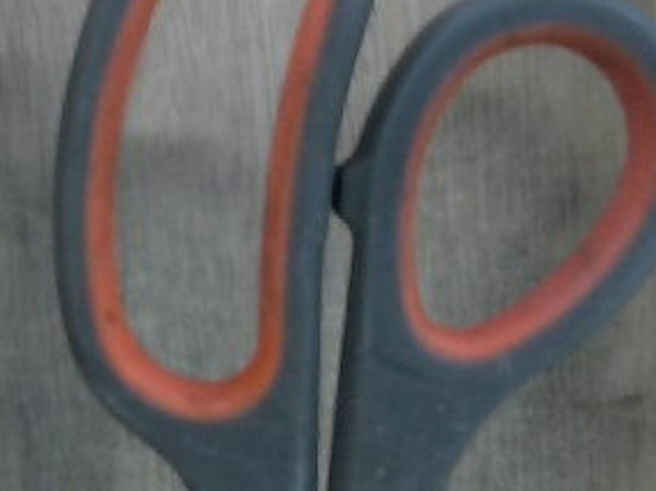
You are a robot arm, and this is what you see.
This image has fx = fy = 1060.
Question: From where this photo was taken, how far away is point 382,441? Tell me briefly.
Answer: Approximately 13.0cm.

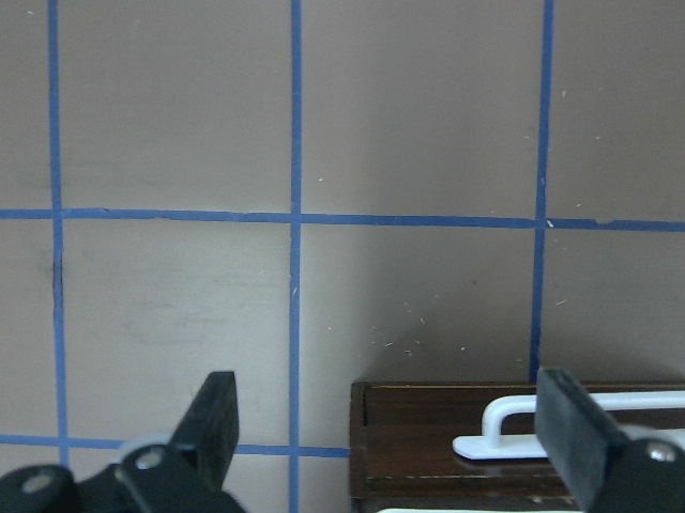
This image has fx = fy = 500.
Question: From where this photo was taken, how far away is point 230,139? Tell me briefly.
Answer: Approximately 49.1cm.

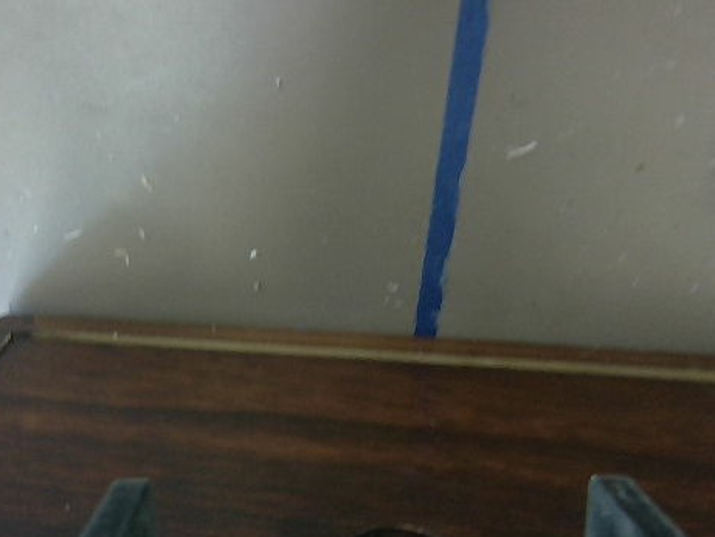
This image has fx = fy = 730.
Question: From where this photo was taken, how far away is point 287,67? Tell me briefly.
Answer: Approximately 24.8cm.

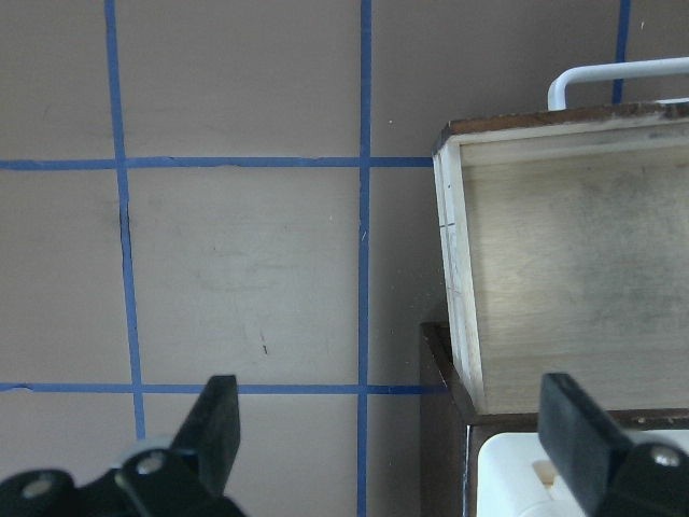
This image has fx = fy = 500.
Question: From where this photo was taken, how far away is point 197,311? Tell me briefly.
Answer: Approximately 51.9cm.

